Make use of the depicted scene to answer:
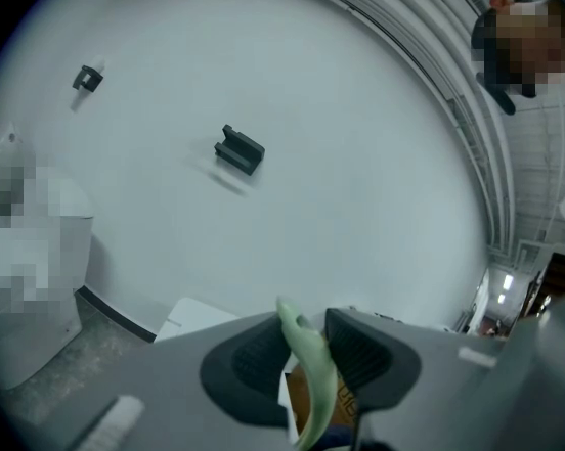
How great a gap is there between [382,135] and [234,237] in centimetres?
95.0

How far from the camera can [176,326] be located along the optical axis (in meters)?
0.37

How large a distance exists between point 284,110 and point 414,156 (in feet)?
2.85

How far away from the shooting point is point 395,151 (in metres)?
0.73

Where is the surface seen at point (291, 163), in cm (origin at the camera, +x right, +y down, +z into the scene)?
(3.3, -27.0, 64.3)

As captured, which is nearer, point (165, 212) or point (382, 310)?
point (165, 212)

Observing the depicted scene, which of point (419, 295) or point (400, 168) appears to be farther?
point (419, 295)

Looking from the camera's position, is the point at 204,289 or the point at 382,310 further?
the point at 382,310

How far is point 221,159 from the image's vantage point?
1.967ft

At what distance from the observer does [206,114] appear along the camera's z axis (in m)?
0.56

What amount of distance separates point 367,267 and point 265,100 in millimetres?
989

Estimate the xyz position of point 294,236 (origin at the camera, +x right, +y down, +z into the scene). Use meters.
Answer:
(0.052, 0.050, 0.676)

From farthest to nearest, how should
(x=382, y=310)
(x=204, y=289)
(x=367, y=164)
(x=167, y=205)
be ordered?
(x=382, y=310) > (x=367, y=164) > (x=204, y=289) > (x=167, y=205)

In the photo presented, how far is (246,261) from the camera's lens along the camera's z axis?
0.65 m

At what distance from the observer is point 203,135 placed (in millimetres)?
573

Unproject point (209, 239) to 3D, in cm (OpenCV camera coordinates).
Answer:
(-30.4, 5.7, 61.8)

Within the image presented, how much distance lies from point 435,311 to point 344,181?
70.45 inches

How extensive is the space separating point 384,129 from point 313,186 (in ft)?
1.95

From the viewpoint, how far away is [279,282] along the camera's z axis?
2.249 feet

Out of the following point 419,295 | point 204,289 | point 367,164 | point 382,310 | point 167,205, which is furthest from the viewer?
point 419,295

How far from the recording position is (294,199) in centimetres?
66.0

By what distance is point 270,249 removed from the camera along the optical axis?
2.178ft

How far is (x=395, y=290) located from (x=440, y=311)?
3.970ft
